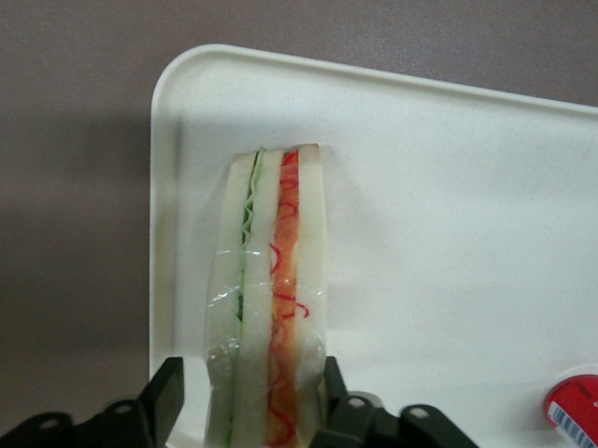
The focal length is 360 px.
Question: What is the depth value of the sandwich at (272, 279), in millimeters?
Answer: 140 mm

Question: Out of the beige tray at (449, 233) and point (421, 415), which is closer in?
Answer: point (421, 415)

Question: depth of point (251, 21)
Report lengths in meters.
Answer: 0.171 m

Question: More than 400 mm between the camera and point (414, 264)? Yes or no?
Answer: no

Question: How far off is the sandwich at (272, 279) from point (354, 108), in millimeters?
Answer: 103 mm

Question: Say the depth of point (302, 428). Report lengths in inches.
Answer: 5.1 in

